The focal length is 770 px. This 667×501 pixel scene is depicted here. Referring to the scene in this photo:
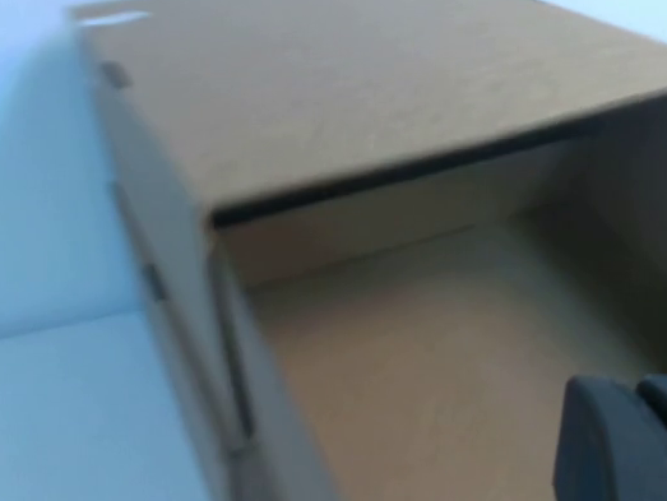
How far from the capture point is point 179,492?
0.479 meters

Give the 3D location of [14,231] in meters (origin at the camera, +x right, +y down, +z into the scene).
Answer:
(-0.222, -0.013, 0.545)

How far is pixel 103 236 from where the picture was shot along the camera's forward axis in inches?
22.34

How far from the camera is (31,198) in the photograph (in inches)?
21.00

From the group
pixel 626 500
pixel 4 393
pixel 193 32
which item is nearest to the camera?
pixel 626 500

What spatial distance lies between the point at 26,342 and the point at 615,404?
0.578 m

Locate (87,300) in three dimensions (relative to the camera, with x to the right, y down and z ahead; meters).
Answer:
(-0.188, 0.038, 0.596)

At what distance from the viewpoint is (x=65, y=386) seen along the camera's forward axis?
56.5 cm

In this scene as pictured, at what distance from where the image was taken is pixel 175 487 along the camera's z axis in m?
0.484

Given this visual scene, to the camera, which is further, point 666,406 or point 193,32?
point 193,32

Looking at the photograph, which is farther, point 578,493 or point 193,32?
point 193,32

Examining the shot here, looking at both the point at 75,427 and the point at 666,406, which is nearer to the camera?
the point at 666,406

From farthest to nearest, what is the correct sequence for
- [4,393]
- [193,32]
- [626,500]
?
[4,393]
[193,32]
[626,500]

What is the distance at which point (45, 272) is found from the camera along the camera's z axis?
57.0 centimetres

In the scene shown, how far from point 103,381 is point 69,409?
0.031 meters

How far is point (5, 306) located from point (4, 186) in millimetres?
103

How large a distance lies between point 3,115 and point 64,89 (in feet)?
0.135

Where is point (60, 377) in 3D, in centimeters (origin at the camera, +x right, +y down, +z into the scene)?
(-20.1, 9.4, 57.3)

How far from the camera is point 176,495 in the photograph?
479 millimetres

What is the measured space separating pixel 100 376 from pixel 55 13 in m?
0.255

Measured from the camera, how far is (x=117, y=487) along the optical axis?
487 mm

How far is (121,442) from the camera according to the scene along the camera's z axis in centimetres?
51.7

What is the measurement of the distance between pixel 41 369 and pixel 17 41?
24.2cm
